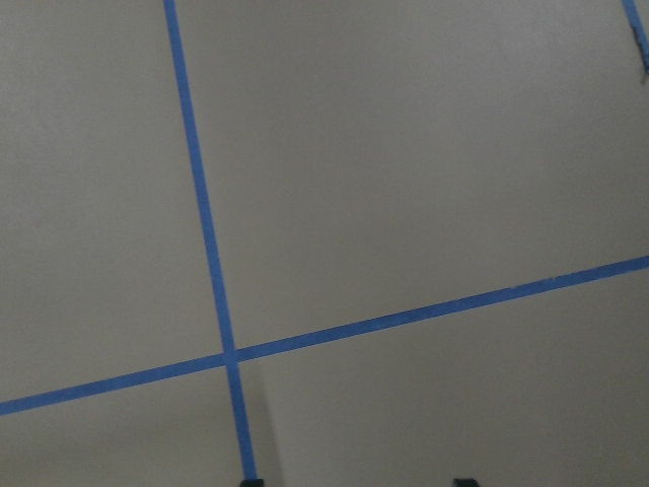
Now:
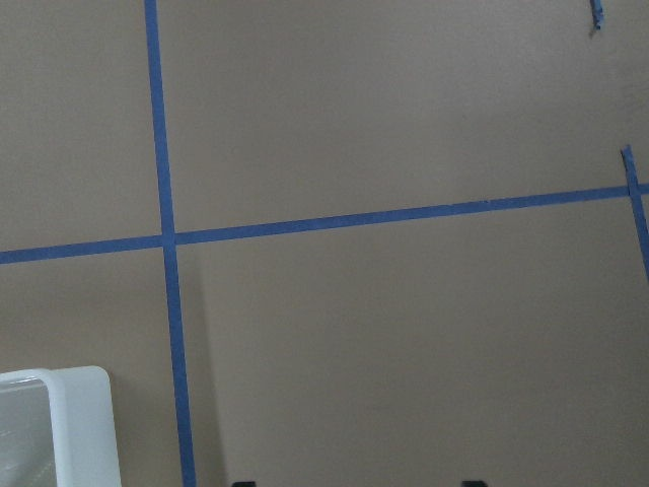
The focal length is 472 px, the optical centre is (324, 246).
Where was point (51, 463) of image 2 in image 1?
out of view
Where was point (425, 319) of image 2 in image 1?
[502, 413]
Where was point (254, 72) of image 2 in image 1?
[294, 174]
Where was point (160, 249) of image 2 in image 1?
[223, 367]
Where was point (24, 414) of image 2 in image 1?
out of view
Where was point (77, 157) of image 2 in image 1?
[133, 284]
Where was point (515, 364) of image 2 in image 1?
[606, 453]
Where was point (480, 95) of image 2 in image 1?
[530, 166]
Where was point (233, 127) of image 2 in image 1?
[281, 233]
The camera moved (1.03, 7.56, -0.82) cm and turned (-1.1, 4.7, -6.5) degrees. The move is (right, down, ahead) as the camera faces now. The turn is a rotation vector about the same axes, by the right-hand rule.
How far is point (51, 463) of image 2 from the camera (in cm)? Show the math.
Same point in image 1: out of view, so can't triangulate
Estimated depth ≈ 34.9 cm
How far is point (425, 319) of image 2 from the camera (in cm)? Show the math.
Same point in image 1: (502, 413)
Lens distortion: small
Corrected for the turn = (502, 413) rotated by (1.1, -4.7, 6.5) degrees = (439, 415)
Parallax in y = 415 - 319 = 96 px
Pixels from centre = 415 - 246 = 169 px
Depth = (focal length * move down - pixels from centre * move ahead) / parallax = (472 * 7.56 - 169 * (-0.82)) / 96 = (3568.32 - (-138.58)) / 96 = 3706.9 / 96 = 38.6 cm
